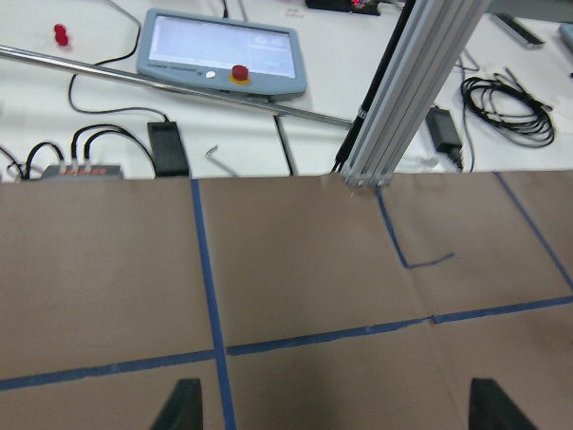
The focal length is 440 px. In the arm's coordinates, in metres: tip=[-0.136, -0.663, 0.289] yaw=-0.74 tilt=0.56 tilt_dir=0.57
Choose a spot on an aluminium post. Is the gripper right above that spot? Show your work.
Aluminium post: pixel (397, 94)
Spot straight below the gripper: (274, 414)
Gap right in the picture ≈ 0.123 m
Gap up in the picture ≈ 0.318 m
Picture right, in the arm's axes = (cos(yaw), sin(yaw)) = (cos(-0.74), sin(-0.74)) = (0.738, -0.674)
Picture up, in the arm's axes = (-sin(yaw), cos(yaw)) = (0.674, 0.738)
Move = gap right × picture right + gap up × picture up = 0.123 × (0.738, -0.674) + 0.318 × (0.674, 0.738) = (0.305, 0.152) m
New position = tip + move = (-0.136, -0.663) + (0.305, 0.152) = (0.169, -0.511) m
Length of the move = √(0.305² + 0.152²) = 0.341 m
Lined up (within 0.02 m)? 0.341 ≥ 0.02, so no
